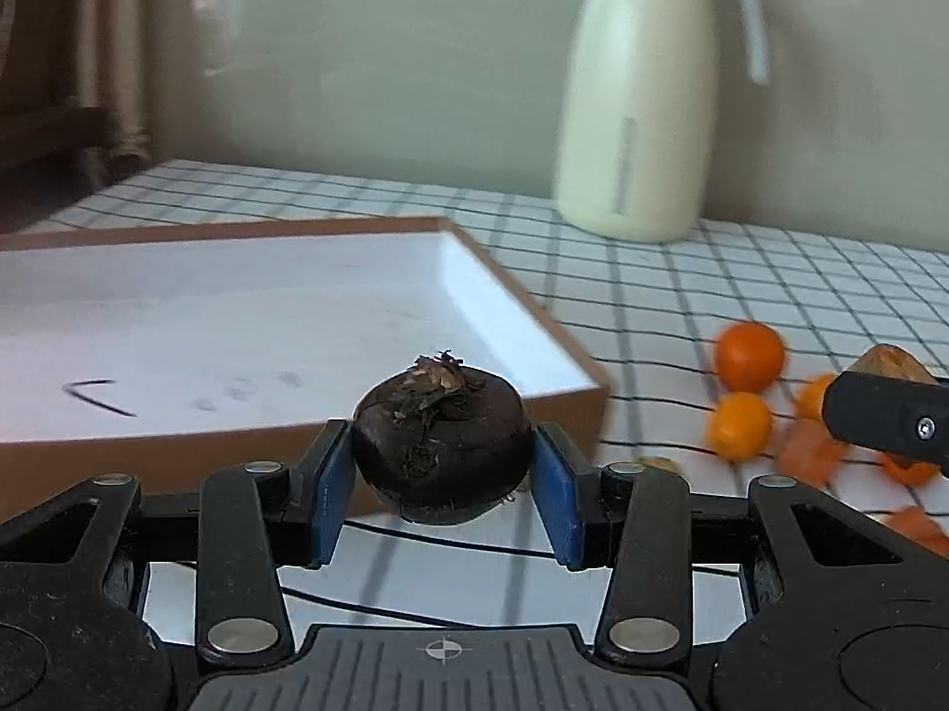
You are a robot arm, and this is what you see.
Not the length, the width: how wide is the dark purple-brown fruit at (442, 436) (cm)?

I'd estimate 3.7 cm.

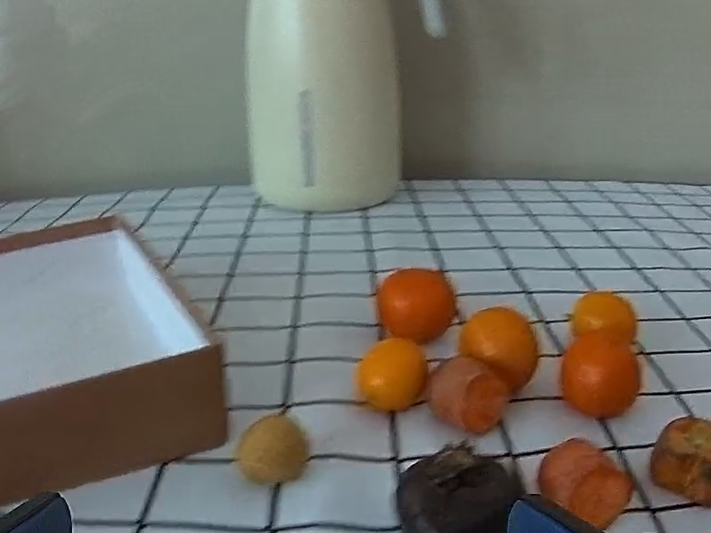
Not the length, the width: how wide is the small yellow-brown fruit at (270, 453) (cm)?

I'd estimate 2.7 cm.

